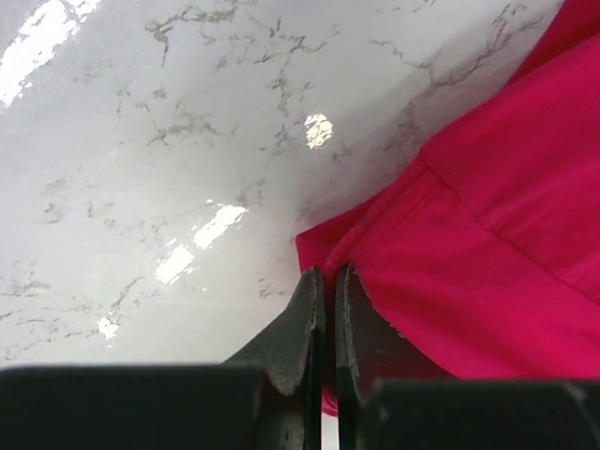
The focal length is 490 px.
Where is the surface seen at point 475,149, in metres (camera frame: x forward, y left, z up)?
(0.143, -0.053, 0.023)

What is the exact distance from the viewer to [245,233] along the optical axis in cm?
16.7

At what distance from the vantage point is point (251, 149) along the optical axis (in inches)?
6.01

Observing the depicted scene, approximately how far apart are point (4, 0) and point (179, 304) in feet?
0.34

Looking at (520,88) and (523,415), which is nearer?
(523,415)

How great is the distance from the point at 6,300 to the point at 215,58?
10.5cm

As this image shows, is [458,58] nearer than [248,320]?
Yes

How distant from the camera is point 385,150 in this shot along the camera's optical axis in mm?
160

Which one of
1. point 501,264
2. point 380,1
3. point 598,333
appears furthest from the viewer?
point 598,333

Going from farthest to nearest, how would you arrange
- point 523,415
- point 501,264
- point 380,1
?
point 501,264 > point 380,1 > point 523,415

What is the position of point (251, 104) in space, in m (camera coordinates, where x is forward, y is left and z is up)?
(0.145, 0.014, 0.036)

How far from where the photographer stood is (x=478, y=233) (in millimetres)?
153

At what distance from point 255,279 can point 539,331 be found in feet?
0.35

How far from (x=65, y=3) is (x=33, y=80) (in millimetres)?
23

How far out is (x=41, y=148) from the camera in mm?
143

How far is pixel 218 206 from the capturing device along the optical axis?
0.528ft

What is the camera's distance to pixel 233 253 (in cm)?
17.0

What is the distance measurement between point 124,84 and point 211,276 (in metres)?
0.07

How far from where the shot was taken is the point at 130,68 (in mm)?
136

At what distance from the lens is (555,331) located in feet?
0.59

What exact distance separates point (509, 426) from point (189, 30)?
0.422 ft

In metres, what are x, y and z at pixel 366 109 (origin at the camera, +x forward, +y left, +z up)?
(0.152, -0.021, 0.036)

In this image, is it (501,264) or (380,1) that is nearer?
(380,1)
